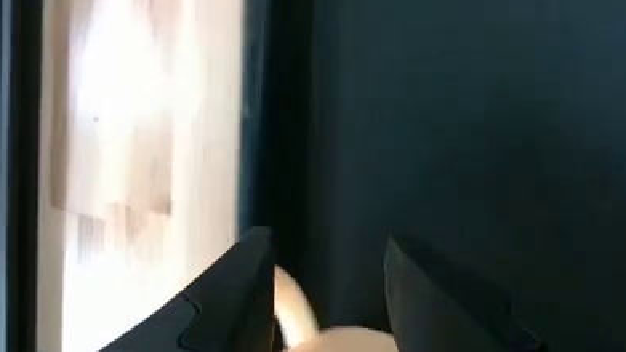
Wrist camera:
The distance from the camera to the point at column 101, row 152 exceeds that to the point at column 329, row 164 by 7 cm.
The distance from the camera to the point at column 386, row 68 is 23 cm.
The point at column 429, row 160 has a depth from the camera of 21 cm.
Between the point at column 461, row 276 and the point at column 401, row 5, the one closer to the camera is the point at column 461, row 276.
The segment joining the point at column 329, row 164 and the point at column 401, row 5 has a length of 7 cm.
Taking depth into account, the point at column 101, row 152 and the point at column 565, row 85 are 24 cm apart.
The point at column 565, row 85 sits 20 cm from the camera.
